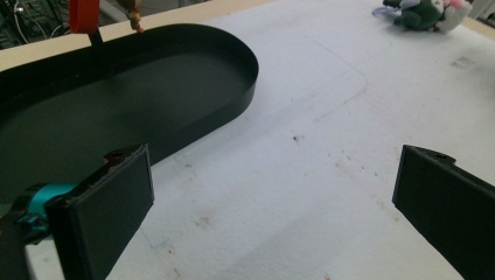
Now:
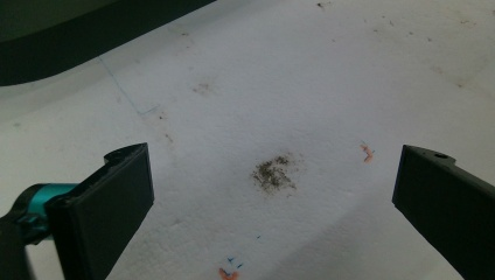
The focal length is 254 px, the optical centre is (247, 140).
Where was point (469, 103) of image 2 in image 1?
[403, 235]
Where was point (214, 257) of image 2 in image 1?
out of view
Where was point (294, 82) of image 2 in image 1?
[275, 215]
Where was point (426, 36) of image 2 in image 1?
[373, 171]
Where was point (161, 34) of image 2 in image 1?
[169, 165]
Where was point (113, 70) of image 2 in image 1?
hidden
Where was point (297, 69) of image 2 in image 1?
[277, 203]
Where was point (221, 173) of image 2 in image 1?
out of view
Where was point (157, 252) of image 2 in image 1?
out of view
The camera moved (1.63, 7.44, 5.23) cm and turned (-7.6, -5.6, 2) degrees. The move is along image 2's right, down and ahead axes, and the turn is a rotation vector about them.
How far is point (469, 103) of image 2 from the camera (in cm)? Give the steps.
Same point in image 1: (403, 235)
Lens distortion: small
Corrected for the turn = (403, 235) rotated by (7.6, 5.6, -2) degrees = (435, 197)
Disparity in y = 197 − 103 = 94 px
Pixels from centre = 197 − 140 = 57 px
Depth = (focal length × move down − pixels from centre × move ahead) ÷ disparity = (254 × 7.44 − 57 × 5.23) ÷ 94 = (1889.76 − 298.11) ÷ 94 = 1591.65 ÷ 94 = 16.9 cm
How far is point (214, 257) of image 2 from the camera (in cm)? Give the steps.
Same point in image 1: out of view, so can't triangulate
Depth ≈ 11.9 cm
